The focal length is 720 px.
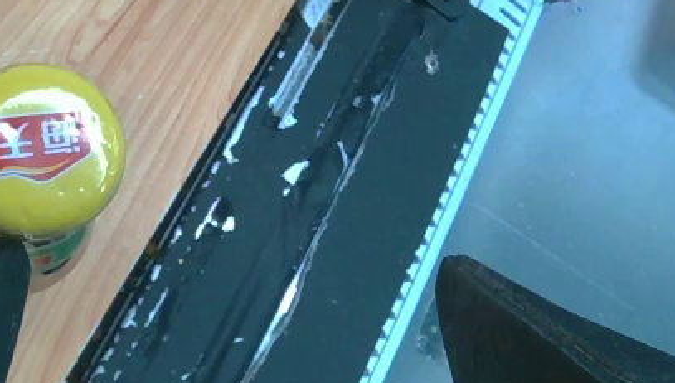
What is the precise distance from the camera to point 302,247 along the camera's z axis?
1.168 ft

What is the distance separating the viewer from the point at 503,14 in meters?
0.442

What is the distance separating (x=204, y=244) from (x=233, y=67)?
0.295 feet

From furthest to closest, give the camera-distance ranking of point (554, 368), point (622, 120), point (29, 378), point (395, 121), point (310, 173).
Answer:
point (622, 120)
point (395, 121)
point (310, 173)
point (29, 378)
point (554, 368)

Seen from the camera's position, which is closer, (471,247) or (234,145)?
(234,145)

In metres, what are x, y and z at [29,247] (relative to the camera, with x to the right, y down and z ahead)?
(-0.063, 0.012, 0.140)

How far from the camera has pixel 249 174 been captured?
1.146ft

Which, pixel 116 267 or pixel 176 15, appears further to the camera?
pixel 176 15

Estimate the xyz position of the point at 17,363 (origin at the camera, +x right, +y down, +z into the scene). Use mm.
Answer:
(-134, 72, 285)

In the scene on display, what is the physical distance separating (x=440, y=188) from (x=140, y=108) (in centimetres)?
16.7

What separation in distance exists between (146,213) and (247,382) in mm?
91

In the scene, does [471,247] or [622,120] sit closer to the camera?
[471,247]

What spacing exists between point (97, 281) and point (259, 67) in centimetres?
13.5

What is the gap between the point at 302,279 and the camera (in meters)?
0.352

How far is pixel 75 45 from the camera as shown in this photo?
31.6 cm

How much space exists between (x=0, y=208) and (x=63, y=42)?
21.8 cm

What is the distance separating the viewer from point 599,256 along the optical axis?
45.0 centimetres

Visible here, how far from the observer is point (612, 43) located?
1.596 ft

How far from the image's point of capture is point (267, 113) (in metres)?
0.359

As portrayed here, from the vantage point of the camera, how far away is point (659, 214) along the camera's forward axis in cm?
48.0

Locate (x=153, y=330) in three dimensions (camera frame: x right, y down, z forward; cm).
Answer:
(-8.3, 6.3, 31.6)

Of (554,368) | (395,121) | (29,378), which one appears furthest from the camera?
(395,121)

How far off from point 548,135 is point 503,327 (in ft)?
1.139
